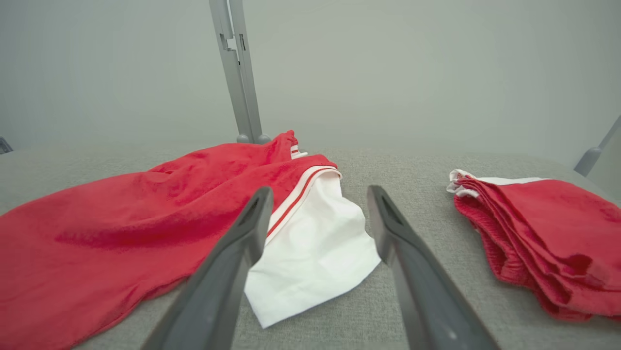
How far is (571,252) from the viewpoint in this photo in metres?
0.15

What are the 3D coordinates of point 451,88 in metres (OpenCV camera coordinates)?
(0.343, -0.205, 0.573)

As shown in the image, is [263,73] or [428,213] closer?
[428,213]

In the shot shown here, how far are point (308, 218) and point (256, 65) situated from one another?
50.2 cm

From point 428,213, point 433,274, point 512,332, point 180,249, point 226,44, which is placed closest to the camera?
point 433,274

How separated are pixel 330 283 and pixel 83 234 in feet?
0.71

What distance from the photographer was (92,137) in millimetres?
788

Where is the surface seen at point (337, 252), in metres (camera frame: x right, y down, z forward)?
(0.023, 0.066, 0.201)

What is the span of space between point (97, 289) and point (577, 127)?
0.96 m

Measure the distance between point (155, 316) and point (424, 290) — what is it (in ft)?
0.63

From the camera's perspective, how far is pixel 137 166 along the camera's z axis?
0.34 m

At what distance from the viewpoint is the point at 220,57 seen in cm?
59.8

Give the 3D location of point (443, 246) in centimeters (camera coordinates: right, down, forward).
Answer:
(12.2, 6.6, 21.6)

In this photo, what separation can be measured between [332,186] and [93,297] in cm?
21.1

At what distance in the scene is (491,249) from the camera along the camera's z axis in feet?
0.65

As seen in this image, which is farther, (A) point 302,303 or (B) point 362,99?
(B) point 362,99

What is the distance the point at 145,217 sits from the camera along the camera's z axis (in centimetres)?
21.4

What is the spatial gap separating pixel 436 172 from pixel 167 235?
1.036 ft

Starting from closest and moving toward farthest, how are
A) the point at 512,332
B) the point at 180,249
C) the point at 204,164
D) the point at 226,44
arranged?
1. the point at 512,332
2. the point at 180,249
3. the point at 204,164
4. the point at 226,44

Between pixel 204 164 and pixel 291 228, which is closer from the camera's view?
pixel 291 228

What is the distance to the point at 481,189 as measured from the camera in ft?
0.73

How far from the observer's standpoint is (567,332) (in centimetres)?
15.6

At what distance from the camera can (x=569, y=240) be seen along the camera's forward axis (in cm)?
16.4
